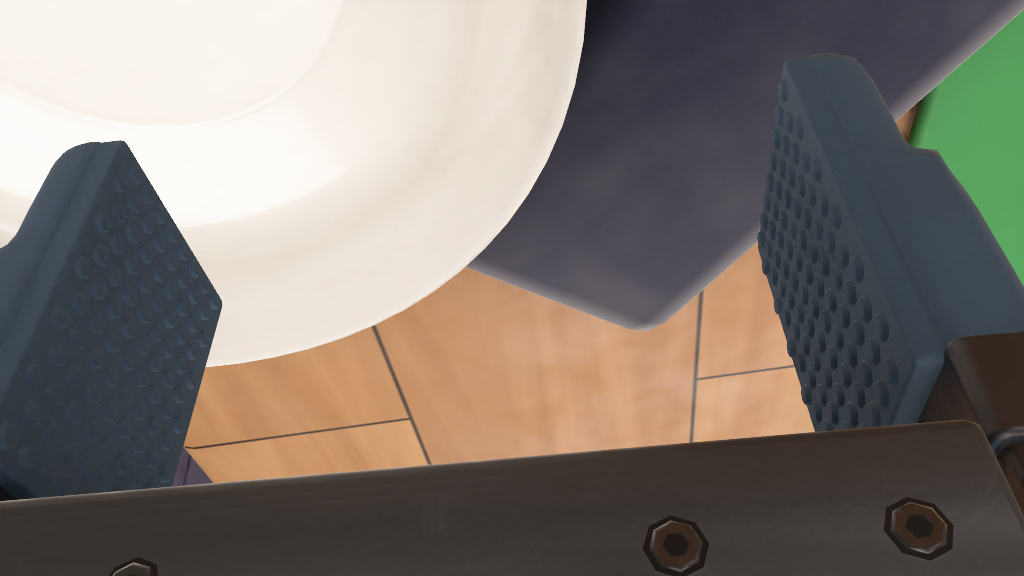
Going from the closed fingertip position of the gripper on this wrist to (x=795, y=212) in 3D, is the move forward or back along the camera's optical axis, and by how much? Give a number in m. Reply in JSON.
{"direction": "back", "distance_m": 0.019}

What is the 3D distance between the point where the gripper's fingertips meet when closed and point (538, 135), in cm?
8.2

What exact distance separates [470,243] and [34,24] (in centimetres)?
13.7

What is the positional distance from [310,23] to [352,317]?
0.088 m

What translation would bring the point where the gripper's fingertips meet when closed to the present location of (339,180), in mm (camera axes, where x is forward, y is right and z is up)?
(132, -48, 20)

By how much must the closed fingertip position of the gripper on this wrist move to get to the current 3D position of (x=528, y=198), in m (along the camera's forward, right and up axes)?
(0.122, 0.012, 0.013)

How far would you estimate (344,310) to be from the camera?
25.7 cm

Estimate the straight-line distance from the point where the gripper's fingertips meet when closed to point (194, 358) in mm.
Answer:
52

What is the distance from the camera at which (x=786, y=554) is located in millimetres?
60

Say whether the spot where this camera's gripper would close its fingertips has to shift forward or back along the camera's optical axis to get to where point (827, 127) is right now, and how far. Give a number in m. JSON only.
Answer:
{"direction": "back", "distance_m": 0.029}

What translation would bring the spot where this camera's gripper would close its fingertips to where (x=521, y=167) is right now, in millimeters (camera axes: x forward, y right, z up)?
(85, 10, 17)

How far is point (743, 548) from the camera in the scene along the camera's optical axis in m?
0.061

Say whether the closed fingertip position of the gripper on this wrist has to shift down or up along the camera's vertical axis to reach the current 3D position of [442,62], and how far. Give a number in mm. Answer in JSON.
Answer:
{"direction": "up", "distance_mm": 50}

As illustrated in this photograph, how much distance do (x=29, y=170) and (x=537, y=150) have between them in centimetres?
16.4

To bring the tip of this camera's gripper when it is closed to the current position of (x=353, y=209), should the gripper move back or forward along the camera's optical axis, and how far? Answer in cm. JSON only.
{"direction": "forward", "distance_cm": 13.2}

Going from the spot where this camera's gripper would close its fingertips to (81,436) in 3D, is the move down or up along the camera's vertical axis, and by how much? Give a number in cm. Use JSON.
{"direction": "down", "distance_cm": 3.3}

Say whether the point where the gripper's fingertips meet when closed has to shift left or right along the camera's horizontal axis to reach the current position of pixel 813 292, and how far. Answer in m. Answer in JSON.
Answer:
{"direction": "right", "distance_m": 0.048}

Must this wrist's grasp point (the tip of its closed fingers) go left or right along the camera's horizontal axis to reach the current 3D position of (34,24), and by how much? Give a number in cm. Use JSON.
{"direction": "left", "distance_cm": 12.7}

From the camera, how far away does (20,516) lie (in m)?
0.071

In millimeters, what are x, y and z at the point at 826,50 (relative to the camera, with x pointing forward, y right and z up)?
(216, 83, 63)
